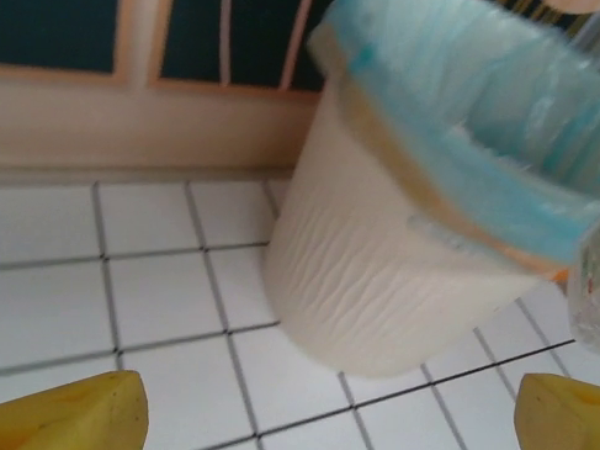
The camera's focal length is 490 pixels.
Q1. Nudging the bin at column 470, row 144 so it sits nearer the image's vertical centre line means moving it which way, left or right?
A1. left

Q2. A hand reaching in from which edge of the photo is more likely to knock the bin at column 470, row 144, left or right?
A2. right

